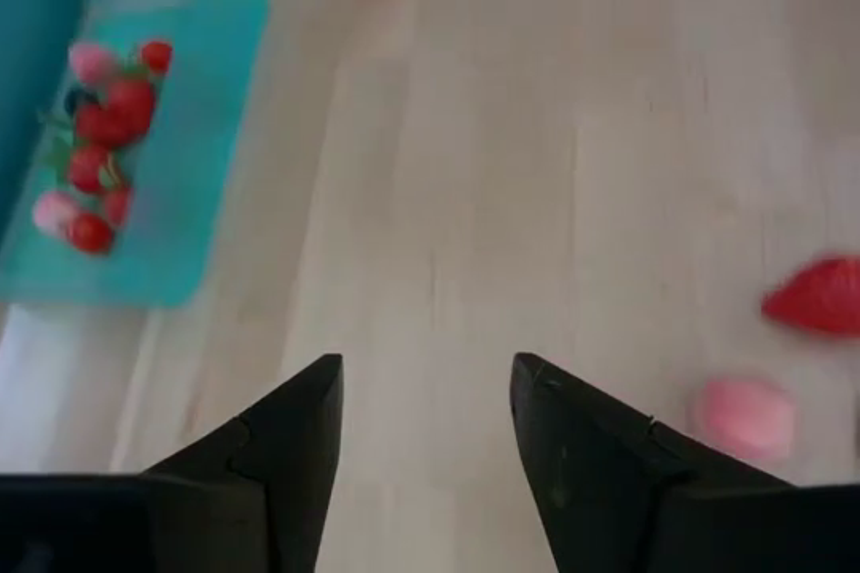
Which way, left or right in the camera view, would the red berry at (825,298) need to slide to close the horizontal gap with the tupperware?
left
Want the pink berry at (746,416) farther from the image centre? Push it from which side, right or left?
left
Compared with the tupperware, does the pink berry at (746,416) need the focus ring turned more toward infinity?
no
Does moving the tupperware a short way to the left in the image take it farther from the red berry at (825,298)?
yes
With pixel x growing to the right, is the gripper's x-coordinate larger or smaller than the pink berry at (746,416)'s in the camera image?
smaller
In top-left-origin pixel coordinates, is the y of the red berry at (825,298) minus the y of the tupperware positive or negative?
positive
